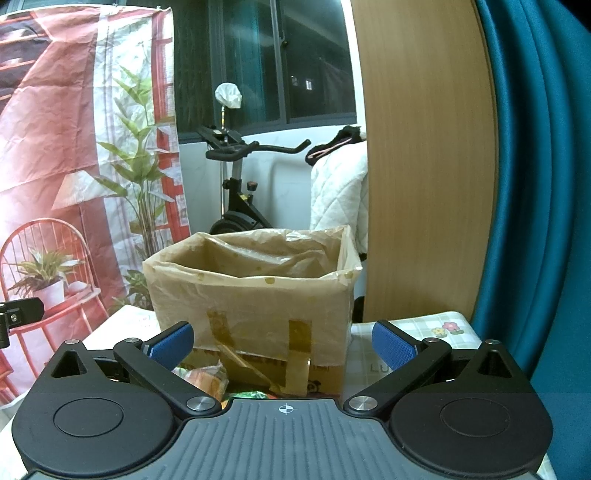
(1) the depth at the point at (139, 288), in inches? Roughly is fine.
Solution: About 45 inches.
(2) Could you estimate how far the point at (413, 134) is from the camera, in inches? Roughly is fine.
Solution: About 21 inches.
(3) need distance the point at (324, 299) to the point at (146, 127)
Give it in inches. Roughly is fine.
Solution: About 44 inches.
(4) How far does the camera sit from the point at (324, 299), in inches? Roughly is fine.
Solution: About 12 inches.
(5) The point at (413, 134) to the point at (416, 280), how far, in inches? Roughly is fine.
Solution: About 14 inches.
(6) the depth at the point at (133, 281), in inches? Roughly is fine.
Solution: About 43 inches.
